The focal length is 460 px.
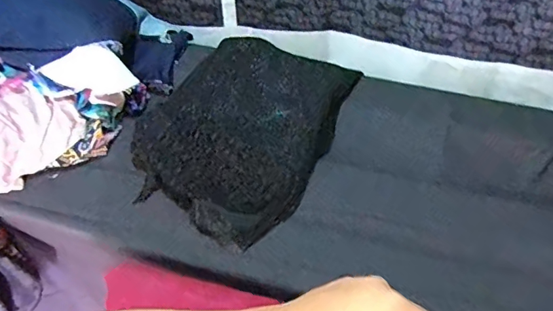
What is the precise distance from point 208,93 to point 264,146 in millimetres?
145

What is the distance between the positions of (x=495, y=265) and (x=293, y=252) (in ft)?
0.860

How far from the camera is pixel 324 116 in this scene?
2.470 feet

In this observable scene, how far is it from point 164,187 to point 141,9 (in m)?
0.544

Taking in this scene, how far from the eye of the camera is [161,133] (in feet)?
2.296

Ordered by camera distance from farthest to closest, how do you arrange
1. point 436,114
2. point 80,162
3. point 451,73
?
point 451,73 → point 436,114 → point 80,162

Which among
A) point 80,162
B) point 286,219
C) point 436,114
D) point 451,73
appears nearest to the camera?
point 286,219

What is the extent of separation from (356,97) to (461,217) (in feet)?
0.910

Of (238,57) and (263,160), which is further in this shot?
(238,57)

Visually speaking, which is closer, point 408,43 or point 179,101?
point 179,101

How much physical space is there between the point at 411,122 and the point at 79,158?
53.4 cm

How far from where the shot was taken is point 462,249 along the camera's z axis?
0.621 metres

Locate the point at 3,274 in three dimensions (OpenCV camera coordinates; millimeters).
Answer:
(-460, 200, 783)

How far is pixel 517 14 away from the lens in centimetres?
90.2

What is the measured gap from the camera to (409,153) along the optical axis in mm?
743

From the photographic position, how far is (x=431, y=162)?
2.397 ft

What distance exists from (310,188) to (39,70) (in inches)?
17.50

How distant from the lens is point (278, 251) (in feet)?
2.004

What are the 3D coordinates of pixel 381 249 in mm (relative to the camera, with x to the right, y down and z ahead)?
(142, 128, 626)

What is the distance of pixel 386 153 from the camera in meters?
0.733

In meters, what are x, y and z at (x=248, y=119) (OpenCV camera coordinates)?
(-0.043, -0.056, 0.719)

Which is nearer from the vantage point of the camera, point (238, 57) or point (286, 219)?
point (286, 219)

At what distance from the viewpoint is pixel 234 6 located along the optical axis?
3.501 feet
